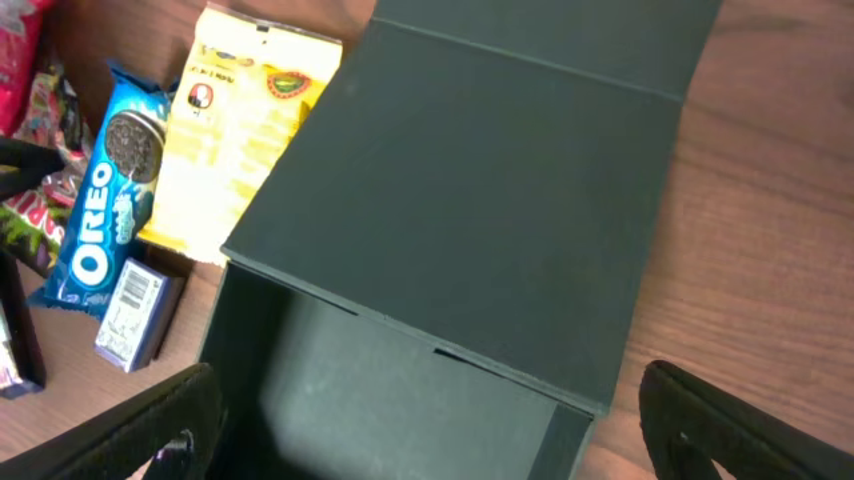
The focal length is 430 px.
With the least rotation, the arm should get the yellow foil snack packet near (262, 66) off the edge of the image. Should the camera yaw right or left? right
If the gripper must avoid moving toward the yellow foil snack packet near (262, 66), should it shift right or left in the camera image? right
